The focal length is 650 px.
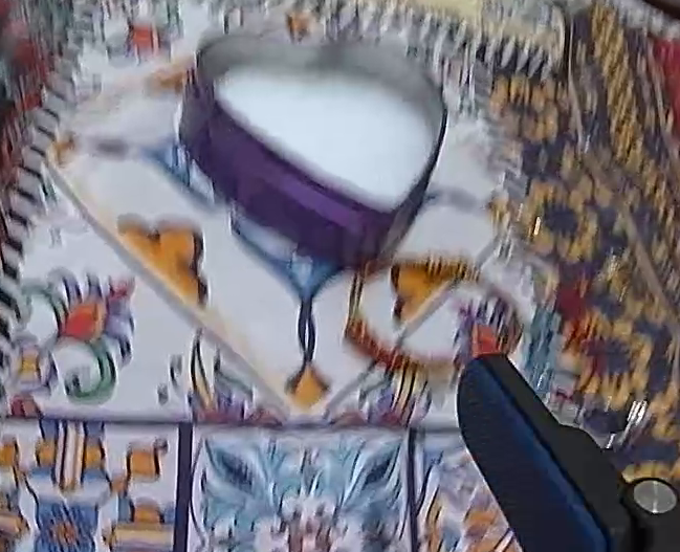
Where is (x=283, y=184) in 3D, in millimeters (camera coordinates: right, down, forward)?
(-18, -30, 209)

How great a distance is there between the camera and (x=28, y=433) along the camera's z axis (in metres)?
0.173

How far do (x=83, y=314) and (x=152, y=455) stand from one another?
5.2 cm

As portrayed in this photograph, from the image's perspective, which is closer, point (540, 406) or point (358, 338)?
point (540, 406)

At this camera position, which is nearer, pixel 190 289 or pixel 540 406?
pixel 540 406

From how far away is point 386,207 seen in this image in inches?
8.06

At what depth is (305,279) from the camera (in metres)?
0.213

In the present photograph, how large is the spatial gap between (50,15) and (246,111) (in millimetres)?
118

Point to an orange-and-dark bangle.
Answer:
(419,334)

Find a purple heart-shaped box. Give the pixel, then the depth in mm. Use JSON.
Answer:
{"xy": [314, 156], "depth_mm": 214}

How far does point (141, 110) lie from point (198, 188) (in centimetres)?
4.5

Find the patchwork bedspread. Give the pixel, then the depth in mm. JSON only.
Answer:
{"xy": [293, 512], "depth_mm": 169}

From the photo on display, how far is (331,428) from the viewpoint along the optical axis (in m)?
0.184

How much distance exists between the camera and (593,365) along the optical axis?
0.235m

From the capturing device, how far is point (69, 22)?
25.7 centimetres

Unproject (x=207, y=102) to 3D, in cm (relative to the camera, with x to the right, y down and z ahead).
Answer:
(-4.5, -6.0, 21.2)

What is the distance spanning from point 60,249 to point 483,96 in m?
0.220

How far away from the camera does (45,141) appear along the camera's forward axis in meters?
0.220

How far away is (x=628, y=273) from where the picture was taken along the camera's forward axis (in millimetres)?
271

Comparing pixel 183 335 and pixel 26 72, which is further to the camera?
pixel 26 72
